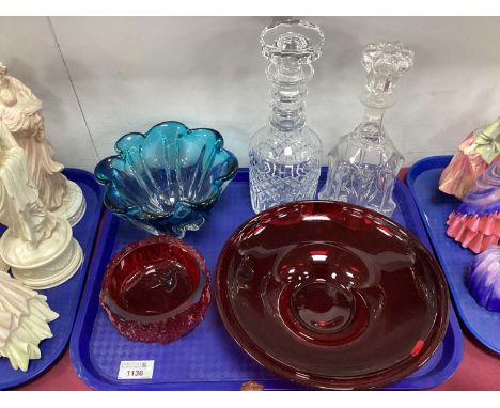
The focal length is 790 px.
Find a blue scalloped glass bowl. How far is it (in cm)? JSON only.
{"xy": [167, 177], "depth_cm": 106.1}
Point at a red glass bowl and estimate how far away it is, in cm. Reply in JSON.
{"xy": [331, 295], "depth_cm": 95.1}
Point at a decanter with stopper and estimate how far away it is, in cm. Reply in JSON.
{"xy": [286, 119], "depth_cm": 98.8}
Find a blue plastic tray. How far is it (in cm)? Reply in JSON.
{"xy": [211, 335], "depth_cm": 94.3}
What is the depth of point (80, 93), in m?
1.02
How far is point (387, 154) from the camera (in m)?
1.00
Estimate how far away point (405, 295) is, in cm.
91.6
